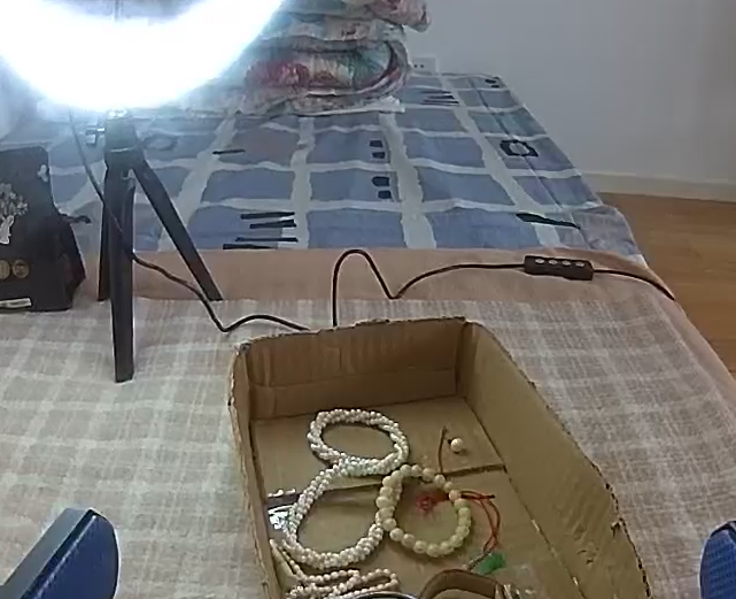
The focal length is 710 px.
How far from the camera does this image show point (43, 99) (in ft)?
3.976

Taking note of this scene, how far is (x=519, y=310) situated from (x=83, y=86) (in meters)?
0.410

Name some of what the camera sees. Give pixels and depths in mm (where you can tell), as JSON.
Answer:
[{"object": "bead bracelet", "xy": [428, 512]}, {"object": "long pale bead necklace", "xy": [334, 512]}, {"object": "shallow box", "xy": [611, 585], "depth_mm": 325}]

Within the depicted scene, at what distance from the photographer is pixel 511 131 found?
4.030 ft

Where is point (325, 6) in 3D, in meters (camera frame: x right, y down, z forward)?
(-0.076, -0.497, 1.131)

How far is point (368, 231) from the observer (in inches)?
31.83

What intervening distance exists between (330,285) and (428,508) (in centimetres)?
29.2

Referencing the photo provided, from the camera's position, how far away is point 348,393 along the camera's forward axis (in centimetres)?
48.5

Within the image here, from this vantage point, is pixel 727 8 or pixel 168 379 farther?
pixel 727 8

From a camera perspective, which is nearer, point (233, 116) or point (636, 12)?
point (233, 116)

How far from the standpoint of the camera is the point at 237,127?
3.868ft

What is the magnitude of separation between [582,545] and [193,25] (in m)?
0.411

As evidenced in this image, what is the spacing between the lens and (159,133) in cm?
114.3

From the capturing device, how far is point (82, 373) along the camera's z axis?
1.724 feet

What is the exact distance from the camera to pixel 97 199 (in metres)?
0.870

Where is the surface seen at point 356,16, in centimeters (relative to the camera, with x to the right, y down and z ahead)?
(-2.3, -48.8, 115.7)

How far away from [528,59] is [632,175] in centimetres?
44.0

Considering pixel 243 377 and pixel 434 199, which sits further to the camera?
pixel 434 199
